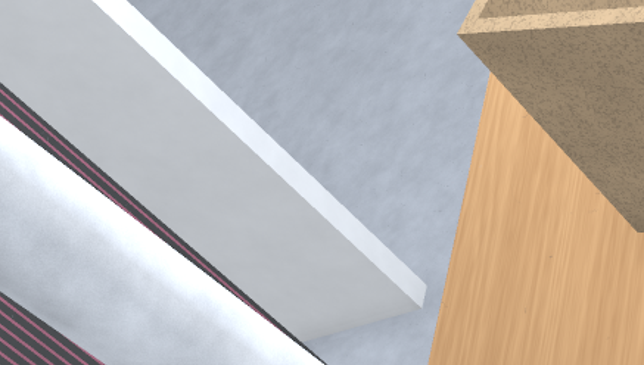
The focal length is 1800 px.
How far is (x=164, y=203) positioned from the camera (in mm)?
2663

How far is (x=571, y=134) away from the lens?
118.2 centimetres

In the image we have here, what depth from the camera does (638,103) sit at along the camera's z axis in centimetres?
110.5

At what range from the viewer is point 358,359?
9.056 ft

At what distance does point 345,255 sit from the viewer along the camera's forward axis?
2.667 meters

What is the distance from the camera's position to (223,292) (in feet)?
3.049

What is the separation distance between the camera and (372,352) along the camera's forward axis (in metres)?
2.750
